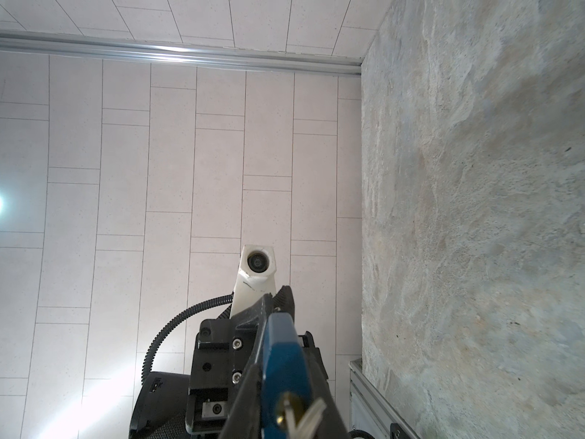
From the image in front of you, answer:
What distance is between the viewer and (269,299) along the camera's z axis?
0.132 metres

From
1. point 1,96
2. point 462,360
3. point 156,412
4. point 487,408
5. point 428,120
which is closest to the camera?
point 156,412

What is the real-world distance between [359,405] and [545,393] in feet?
1.418

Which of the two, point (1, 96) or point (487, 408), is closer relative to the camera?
point (487, 408)

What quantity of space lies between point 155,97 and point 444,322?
30.70 inches

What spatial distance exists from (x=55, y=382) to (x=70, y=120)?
2.027 feet

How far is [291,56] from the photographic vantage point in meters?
0.682

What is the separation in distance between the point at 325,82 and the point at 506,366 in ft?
2.259

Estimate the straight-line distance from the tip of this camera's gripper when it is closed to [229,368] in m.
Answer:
0.093

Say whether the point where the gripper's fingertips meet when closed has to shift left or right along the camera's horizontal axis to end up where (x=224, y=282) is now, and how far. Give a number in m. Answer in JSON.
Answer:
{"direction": "left", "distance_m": 0.170}

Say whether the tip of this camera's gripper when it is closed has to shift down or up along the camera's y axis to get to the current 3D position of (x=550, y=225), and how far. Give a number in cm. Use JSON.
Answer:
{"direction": "up", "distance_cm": 5.2}

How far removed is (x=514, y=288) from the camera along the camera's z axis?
9.49 inches

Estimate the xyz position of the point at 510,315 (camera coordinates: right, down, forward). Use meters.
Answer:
(0.208, 0.086, 0.242)

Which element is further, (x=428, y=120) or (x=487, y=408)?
(x=428, y=120)

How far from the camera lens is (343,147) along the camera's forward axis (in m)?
0.699

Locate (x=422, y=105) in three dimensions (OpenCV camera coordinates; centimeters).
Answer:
(19.7, -16.1, 40.2)

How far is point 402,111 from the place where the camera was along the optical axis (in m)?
0.457

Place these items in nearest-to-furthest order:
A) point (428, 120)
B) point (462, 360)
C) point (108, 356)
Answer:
1. point (462, 360)
2. point (428, 120)
3. point (108, 356)

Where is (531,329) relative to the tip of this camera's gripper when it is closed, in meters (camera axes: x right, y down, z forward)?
(0.216, 0.034, 0.133)

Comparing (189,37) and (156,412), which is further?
(189,37)

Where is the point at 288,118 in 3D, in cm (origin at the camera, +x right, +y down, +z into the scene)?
(-1.5, -25.4, 69.2)

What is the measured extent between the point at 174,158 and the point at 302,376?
2.242 ft

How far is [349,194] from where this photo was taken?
682mm

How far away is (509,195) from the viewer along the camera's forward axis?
0.838 feet

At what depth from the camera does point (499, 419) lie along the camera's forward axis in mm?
242

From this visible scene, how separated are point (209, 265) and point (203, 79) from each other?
0.467 metres

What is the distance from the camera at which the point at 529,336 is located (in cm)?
22.5
